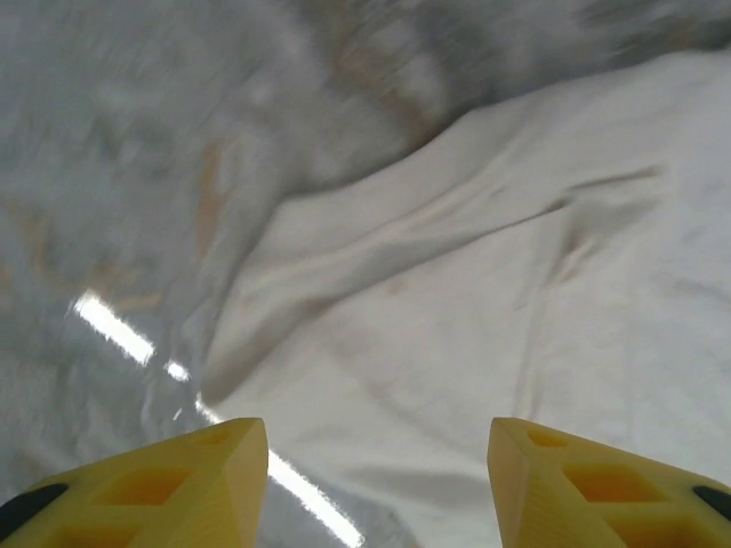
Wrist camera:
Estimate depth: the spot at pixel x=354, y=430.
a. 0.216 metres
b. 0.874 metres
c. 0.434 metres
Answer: a
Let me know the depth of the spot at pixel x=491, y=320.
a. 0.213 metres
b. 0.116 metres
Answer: a
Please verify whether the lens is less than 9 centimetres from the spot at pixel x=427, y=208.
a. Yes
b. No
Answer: b
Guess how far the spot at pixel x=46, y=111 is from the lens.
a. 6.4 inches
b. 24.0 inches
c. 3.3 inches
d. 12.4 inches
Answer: a
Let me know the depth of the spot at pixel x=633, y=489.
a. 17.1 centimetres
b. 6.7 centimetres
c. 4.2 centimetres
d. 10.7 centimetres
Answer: b
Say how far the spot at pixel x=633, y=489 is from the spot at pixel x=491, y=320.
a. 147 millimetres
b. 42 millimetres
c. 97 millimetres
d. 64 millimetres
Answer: a
